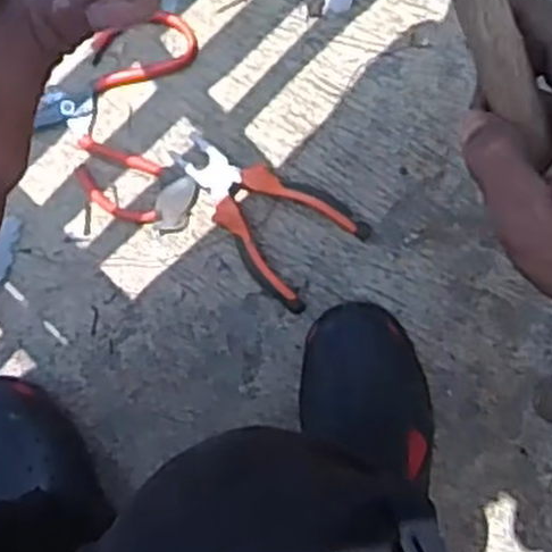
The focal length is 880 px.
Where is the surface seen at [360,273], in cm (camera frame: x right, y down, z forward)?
(6.6, -0.2, 68.8)

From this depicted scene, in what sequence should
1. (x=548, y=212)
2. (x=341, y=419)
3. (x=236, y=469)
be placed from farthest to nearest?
1. (x=341, y=419)
2. (x=548, y=212)
3. (x=236, y=469)

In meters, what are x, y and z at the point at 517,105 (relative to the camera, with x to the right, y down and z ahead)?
(0.102, -0.072, 0.372)

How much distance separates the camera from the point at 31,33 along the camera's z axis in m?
0.20

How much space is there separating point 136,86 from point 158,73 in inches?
0.76

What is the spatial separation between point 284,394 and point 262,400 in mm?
18

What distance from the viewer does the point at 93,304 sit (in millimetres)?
685

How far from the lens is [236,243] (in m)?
0.68

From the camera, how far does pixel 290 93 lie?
0.68 m

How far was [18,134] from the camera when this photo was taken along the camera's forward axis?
0.21 metres

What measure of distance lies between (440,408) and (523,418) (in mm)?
67

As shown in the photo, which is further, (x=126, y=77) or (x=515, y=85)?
(x=126, y=77)

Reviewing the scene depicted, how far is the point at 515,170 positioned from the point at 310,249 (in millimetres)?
333

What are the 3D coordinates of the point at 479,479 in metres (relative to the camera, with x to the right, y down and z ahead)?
(0.165, 0.165, 0.704)

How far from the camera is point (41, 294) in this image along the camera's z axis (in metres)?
0.68

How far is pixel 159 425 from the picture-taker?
0.69 meters

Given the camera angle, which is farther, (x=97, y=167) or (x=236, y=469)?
(x=97, y=167)

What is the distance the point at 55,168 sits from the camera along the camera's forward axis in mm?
676

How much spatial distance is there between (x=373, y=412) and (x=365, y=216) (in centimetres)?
15.2

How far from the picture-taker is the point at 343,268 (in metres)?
0.69

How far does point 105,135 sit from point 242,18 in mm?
137

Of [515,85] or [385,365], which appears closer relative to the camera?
[515,85]

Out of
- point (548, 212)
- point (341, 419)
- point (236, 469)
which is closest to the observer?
point (236, 469)
